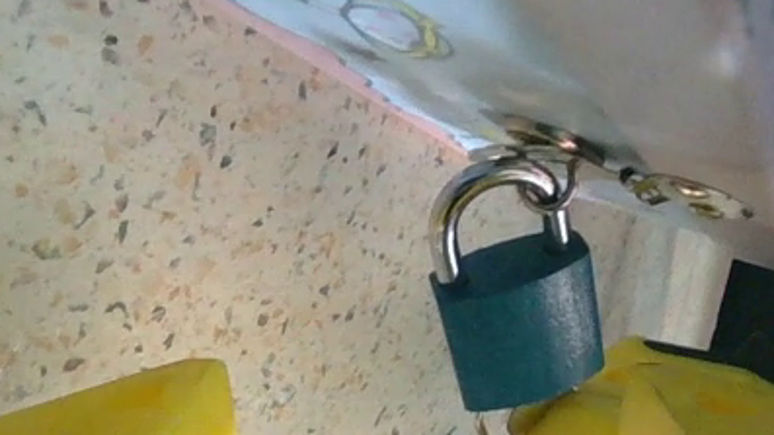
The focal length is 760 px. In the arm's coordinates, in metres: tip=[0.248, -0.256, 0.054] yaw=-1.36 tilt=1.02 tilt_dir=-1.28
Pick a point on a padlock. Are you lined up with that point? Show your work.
Padlock: at (517, 316)
Where the gripper would land if it went straight down: (182, 289)
Error right in the picture ≈ 0.024 m
Error up in the picture ≈ -0.002 m
Picture right, in the arm's axes = (cos(yaw), sin(yaw)) = (cos(-1.36), sin(-1.36)) = (0.209, -0.978)
Picture up, in the arm's axes = (-sin(yaw), cos(yaw)) = (0.978, 0.209)
Move = error right × picture right + error up × picture up = 0.024 × (0.209, -0.978) + (-0.002) × (0.978, 0.209) = (0.003, -0.024) m
New position = tip + move = (0.248, -0.256) + (0.003, -0.024) = (0.251, -0.280) m
Distance to move = √(0.003² + (-0.024)²) = 0.024 m
Lined up (within 0.02 m)? 0.024 ≥ 0.02, so no
